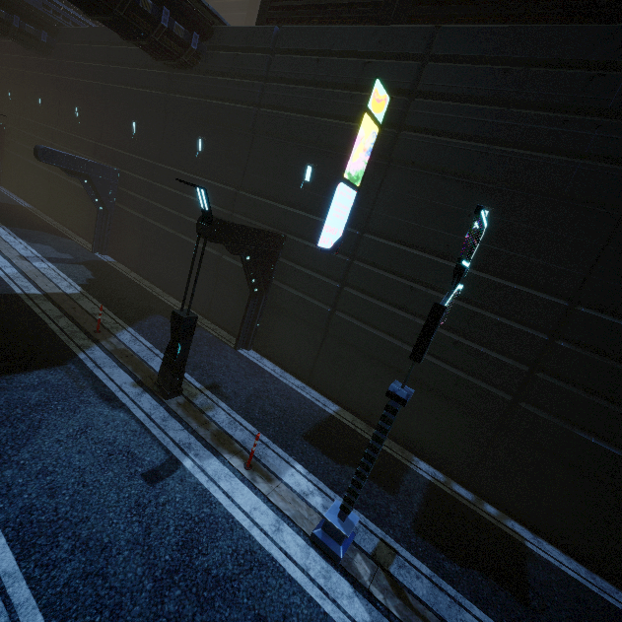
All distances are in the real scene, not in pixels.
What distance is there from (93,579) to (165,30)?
16.8 m

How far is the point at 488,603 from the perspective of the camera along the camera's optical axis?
6218 mm

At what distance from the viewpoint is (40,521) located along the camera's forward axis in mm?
5007

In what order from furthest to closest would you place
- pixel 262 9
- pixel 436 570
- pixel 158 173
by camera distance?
pixel 158 173 > pixel 262 9 > pixel 436 570

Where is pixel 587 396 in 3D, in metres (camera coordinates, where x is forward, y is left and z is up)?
(7.73, -6.75, -2.09)

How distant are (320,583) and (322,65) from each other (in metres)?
14.1

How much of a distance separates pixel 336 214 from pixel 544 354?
6.89m

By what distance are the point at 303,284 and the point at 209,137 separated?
8.29 m

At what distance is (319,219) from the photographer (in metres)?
11.2

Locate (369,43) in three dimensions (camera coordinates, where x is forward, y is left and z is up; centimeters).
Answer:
(989, -182, 838)

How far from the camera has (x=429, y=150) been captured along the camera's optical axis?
9.19 meters

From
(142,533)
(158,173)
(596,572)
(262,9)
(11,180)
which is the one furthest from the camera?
(11,180)

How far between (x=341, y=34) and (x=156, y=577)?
1464cm

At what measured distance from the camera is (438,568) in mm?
6577

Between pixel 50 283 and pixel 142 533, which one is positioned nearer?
pixel 142 533

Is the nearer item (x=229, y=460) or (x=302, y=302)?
(x=229, y=460)

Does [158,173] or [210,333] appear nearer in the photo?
[210,333]

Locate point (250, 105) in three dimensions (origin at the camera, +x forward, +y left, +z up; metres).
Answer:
(12.72, 2.44, 8.29)

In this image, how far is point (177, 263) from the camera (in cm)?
1570

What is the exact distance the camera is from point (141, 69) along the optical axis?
1595 cm

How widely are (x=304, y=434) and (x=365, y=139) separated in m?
8.78

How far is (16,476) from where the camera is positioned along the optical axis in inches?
217

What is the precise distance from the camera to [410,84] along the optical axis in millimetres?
9341
